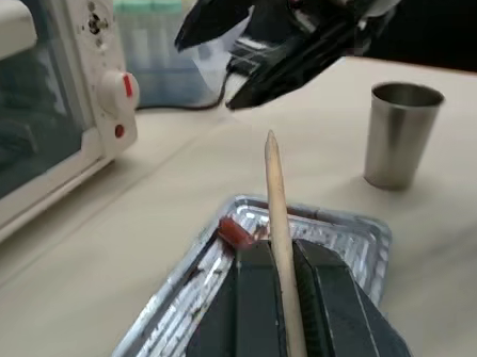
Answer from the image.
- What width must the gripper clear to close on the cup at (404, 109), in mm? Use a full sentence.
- The cup at (404, 109) is roughly 49 mm across.
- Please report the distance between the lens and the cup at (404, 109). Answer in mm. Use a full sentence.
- The cup at (404, 109) lies at roughly 343 mm from the camera.
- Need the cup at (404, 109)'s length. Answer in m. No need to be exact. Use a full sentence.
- From one end to the other, the cup at (404, 109) is roughly 0.10 m.
